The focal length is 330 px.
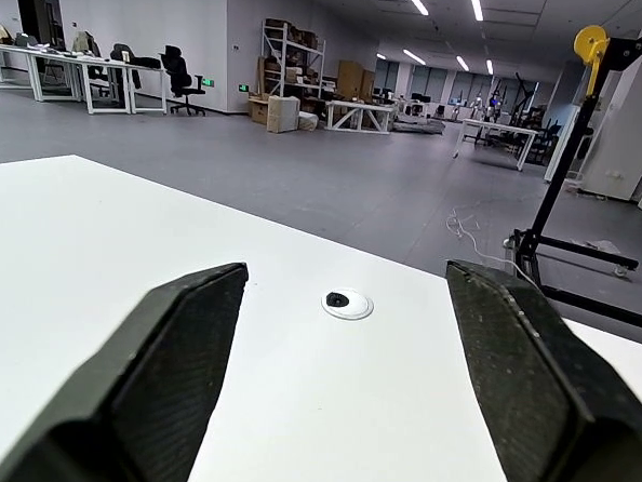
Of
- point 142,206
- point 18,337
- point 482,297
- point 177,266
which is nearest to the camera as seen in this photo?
point 482,297

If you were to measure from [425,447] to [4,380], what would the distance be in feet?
0.969

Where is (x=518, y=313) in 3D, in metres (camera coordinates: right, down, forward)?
(0.039, 0.014, 0.062)

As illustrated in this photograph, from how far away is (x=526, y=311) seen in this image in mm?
62

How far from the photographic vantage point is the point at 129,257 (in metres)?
0.396

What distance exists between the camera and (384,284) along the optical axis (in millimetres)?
398

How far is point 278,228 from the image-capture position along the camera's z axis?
0.512 metres

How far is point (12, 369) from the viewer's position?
24.5 cm

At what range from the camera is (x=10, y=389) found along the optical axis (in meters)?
0.230

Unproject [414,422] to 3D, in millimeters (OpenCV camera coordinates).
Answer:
(69, 134, 235)

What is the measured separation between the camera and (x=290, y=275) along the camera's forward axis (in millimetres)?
397

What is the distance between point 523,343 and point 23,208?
2.038 ft

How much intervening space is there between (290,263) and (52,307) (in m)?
0.235

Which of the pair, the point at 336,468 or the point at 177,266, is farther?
the point at 177,266

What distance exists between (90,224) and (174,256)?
0.147 meters

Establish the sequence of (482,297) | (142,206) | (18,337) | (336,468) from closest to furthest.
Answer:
1. (482,297)
2. (336,468)
3. (18,337)
4. (142,206)

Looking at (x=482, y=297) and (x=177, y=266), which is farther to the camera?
(x=177, y=266)

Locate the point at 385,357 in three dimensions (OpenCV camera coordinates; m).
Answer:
(0.059, 0.106, 0.292)

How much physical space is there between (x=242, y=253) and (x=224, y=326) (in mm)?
351

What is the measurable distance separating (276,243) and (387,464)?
1.029 ft

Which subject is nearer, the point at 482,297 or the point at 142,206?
the point at 482,297

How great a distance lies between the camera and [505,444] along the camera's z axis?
64 millimetres

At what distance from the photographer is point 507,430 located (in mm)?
63
